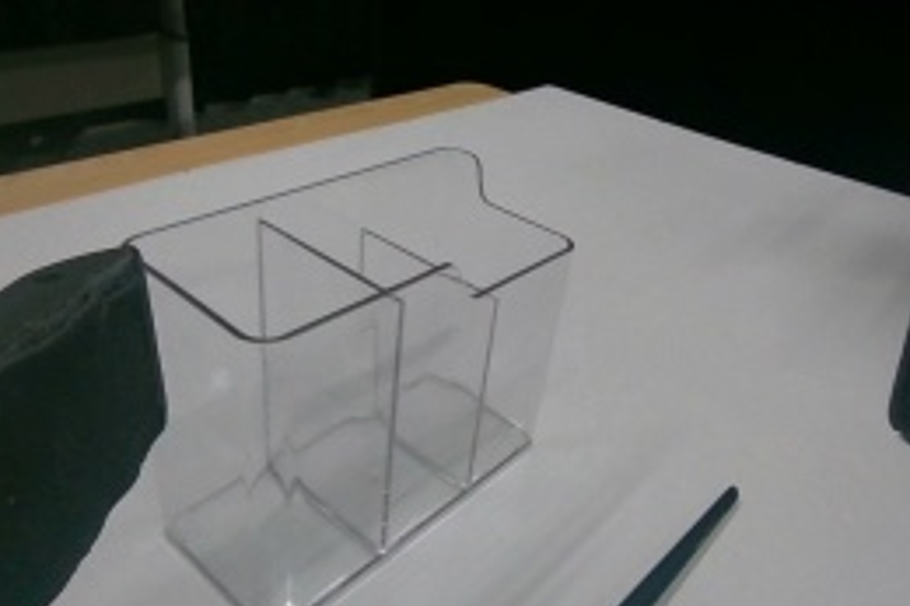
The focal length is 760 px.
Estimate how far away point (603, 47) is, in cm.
115.7
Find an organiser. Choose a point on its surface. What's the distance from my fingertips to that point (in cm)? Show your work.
Where the fingertips would meet: pixel (509, 275), depth ≈ 10.8 cm
Organiser: pixel (376, 432), depth ≈ 20.5 cm
Forward = object depth - fingertip depth = 20.5 - 10.8 = 9.7 cm
Right of the fingertips ≈ -3.2 cm
Down from the fingertips ≈ 3.8 cm
Distance = √(forward² + right² + down²) = √(9.7² + (-3.2)² + 3.8²) = 10.9 cm
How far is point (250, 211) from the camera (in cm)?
21.8
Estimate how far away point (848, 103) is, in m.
0.890
